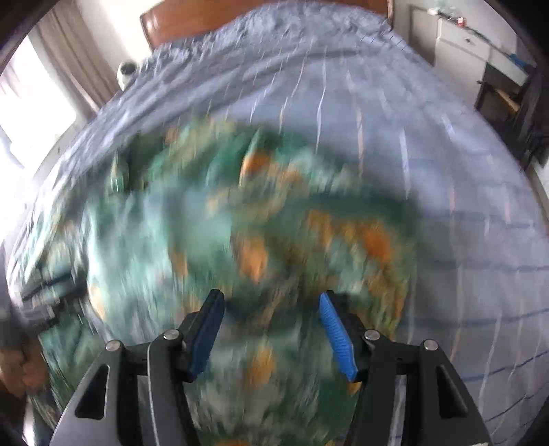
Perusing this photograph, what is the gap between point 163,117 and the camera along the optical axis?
36.6 centimetres

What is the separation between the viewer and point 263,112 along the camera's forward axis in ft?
0.87

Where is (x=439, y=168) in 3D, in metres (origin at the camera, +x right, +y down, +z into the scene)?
(0.188, -0.076, 0.170)

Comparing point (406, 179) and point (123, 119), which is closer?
point (406, 179)

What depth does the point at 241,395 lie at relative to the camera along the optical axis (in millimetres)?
108

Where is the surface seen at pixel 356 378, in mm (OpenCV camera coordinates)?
(32, 52, 60)

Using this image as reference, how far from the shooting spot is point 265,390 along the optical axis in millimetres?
109

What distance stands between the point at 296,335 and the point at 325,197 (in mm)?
100

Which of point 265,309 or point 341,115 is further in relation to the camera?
point 341,115

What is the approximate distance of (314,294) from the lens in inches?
5.11

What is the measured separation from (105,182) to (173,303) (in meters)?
0.28

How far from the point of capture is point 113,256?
166 millimetres

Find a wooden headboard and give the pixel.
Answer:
(238, 11)

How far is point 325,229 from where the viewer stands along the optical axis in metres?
0.14

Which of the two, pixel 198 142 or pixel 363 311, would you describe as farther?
pixel 198 142

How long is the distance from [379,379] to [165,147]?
13.73 inches

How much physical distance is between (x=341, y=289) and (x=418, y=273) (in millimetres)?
73

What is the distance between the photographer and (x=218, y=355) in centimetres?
12.1

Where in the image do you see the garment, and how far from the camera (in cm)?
(257, 223), 14.6 cm
